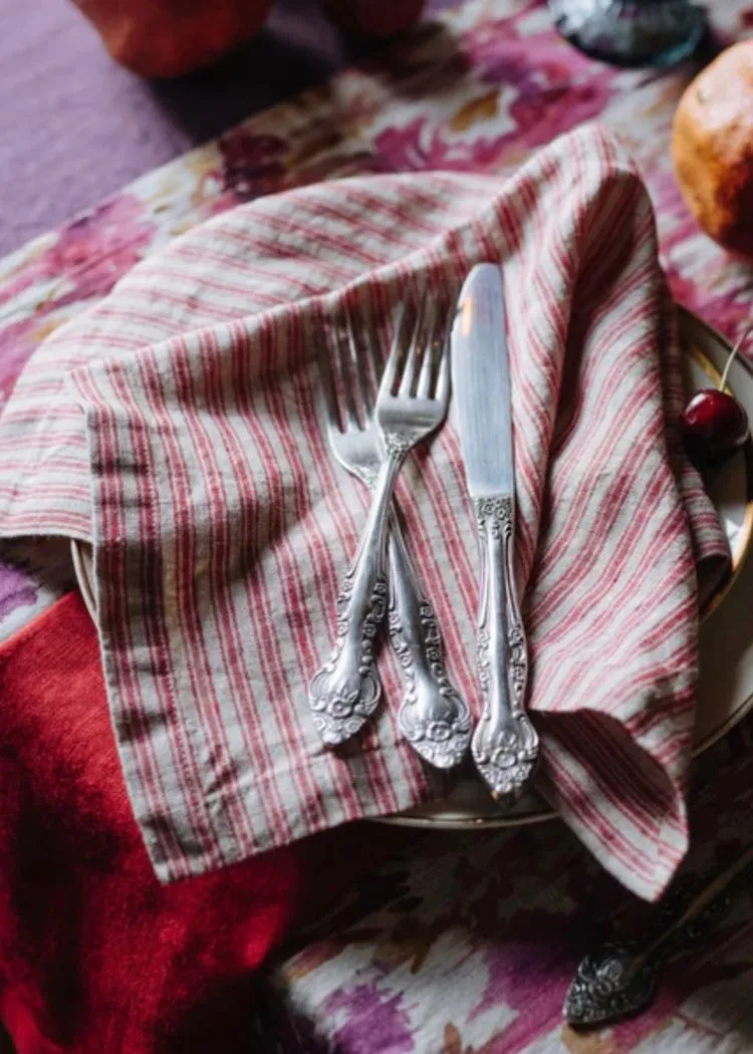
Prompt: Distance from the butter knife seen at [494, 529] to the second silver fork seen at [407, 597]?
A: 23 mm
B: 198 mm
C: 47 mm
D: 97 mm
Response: C

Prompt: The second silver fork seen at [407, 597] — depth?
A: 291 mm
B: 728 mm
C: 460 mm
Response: B

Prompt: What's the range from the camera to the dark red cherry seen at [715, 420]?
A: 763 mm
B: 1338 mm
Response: A

